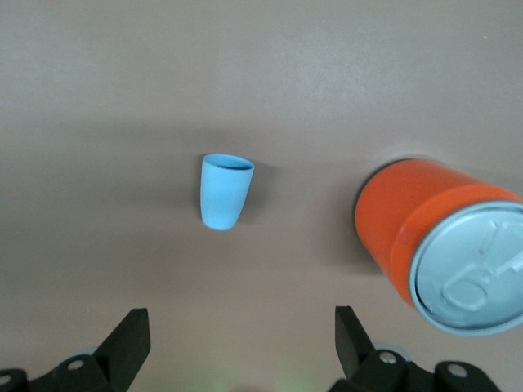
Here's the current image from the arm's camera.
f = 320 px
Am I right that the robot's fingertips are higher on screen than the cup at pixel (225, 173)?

no

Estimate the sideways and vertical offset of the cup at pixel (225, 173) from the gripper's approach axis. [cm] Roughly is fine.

left by 4; up by 6

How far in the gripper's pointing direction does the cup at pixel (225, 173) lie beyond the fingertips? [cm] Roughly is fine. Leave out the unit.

30

